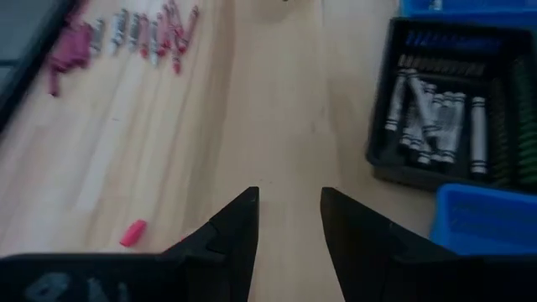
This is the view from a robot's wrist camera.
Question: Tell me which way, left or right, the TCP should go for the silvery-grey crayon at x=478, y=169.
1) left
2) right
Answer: 2)

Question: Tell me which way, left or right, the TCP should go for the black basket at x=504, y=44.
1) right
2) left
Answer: 1)

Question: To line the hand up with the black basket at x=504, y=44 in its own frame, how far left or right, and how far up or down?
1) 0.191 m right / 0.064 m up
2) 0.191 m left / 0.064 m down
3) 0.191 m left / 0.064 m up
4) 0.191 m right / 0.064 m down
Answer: 1)

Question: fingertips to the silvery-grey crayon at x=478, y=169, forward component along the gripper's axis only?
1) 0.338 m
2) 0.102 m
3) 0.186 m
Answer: 2)

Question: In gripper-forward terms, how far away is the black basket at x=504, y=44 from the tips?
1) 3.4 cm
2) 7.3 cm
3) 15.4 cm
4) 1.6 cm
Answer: 3)

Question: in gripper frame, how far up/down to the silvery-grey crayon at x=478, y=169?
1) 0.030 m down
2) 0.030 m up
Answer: 1)

